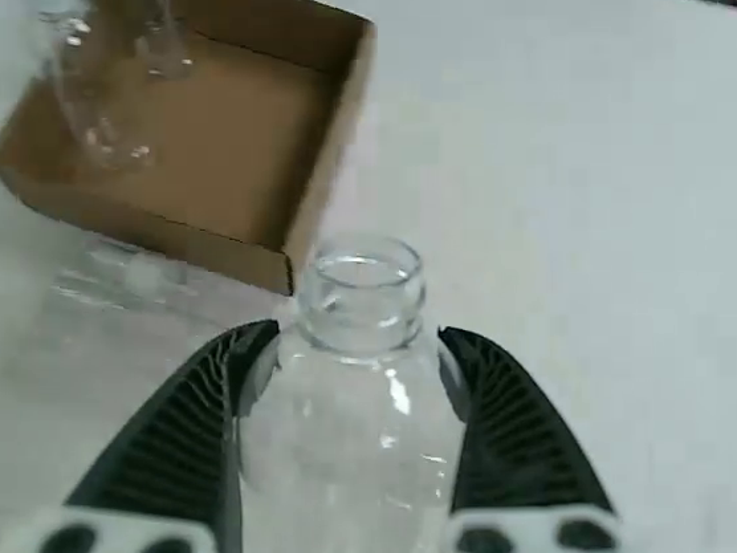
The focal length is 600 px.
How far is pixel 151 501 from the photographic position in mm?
85

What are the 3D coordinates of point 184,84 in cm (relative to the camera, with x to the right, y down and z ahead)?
(-12.7, -13.4, 41.5)

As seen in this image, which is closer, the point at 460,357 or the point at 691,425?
the point at 460,357

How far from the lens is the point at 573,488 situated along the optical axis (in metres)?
0.088

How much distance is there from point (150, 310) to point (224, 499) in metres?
0.253

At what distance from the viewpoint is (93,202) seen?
12.47 inches

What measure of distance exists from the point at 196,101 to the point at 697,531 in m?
0.391

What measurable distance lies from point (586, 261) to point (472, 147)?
0.349ft

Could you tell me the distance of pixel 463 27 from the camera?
0.452 m

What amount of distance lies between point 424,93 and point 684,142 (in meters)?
0.184

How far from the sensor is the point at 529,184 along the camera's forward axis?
39.0cm

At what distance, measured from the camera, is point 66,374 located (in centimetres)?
30.9

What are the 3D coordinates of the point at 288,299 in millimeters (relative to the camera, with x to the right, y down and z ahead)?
(-46, 13, 343)

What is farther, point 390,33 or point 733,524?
point 390,33

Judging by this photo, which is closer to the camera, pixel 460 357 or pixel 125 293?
pixel 460 357

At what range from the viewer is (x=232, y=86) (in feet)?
1.373

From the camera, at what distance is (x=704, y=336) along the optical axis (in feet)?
1.140
